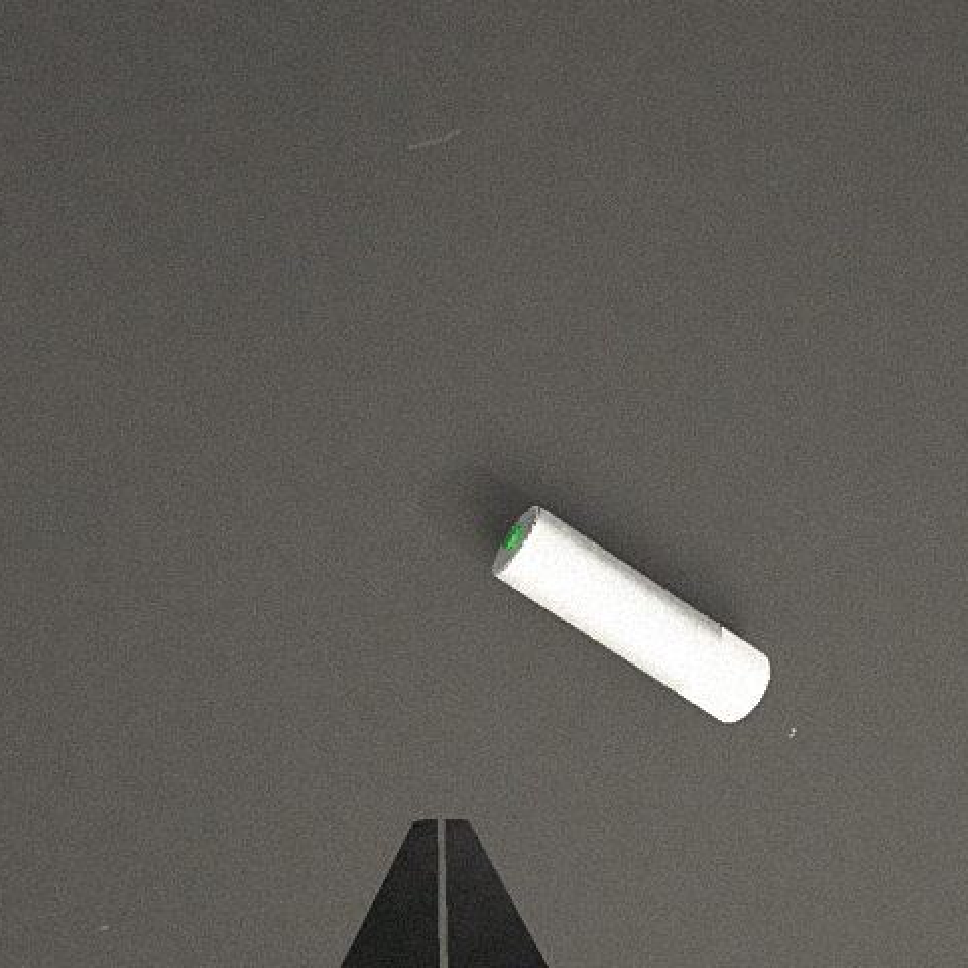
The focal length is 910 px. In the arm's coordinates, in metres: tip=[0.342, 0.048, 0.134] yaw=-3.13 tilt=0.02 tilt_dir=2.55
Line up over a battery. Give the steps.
Battery: at (632, 616)
Going straight down, the gripper lands at: (431, 627)
Gap right in the image: about 0.044 m
Gap up in the image: about 0.008 m
Image right, in the arm's axes = (cos(yaw), sin(yaw)) = (cos(-3.13), sin(-3.13)) = (-1.000, -0.012)
Image up, in the arm's axes = (-sin(yaw), cos(yaw)) = (0.012, -1.000)
Move = gap right * image right + gap up * image up = 0.044 * (-1.000, -0.012) + 0.008 * (0.012, -1.000) = (-0.044, -0.009) m
Target = tip + move = (0.342, 0.048) + (-0.044, -0.009) = (0.298, 0.039) m
Length of the move = sqrt((-0.044)^2 + (-0.009)^2) = 0.045 m
Lined up before the move (within 0.02 m)? 0.045 >= 0.02, so no
